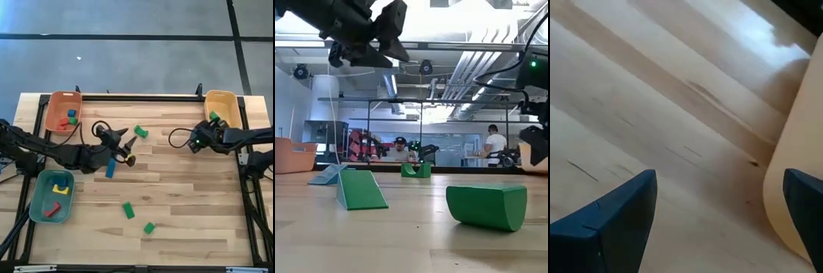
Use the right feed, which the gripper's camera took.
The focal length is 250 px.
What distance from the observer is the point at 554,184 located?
0.414 ft

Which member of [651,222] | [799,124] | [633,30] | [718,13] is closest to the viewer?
[651,222]

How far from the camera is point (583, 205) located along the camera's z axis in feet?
0.417

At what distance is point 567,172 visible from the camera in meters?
0.130

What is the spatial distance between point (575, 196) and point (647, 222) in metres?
0.053

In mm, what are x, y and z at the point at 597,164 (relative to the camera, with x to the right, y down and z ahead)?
(-47, 15, 135)

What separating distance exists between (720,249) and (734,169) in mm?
48

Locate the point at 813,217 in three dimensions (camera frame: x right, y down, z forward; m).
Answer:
(0.043, 0.028, 0.081)

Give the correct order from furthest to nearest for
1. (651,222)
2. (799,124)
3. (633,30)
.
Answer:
(633,30) → (799,124) → (651,222)

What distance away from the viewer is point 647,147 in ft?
0.475

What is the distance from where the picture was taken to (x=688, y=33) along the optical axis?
17.7 centimetres

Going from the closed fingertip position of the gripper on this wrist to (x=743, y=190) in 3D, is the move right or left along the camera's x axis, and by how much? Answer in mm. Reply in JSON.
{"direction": "right", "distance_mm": 19}

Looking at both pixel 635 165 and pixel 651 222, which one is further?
pixel 635 165

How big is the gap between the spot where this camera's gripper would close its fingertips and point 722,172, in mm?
45

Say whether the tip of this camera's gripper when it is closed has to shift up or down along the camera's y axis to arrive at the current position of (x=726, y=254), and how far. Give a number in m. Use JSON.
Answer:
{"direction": "down", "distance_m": 0.048}

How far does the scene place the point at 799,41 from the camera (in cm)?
20.8

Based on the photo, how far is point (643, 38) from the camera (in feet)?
0.543

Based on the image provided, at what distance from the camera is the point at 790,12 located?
0.701ft

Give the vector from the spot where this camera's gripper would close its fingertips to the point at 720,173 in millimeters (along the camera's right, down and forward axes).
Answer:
(5, 4, 44)

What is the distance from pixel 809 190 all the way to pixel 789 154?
1.94 inches

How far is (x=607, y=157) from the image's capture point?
13.7cm

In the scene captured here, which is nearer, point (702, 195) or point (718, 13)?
point (702, 195)

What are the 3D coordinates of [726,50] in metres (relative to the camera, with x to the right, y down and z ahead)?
(0.030, -0.064, 0.182)

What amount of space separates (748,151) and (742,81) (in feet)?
0.173

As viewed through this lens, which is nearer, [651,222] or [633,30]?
[651,222]

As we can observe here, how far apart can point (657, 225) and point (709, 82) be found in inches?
3.86
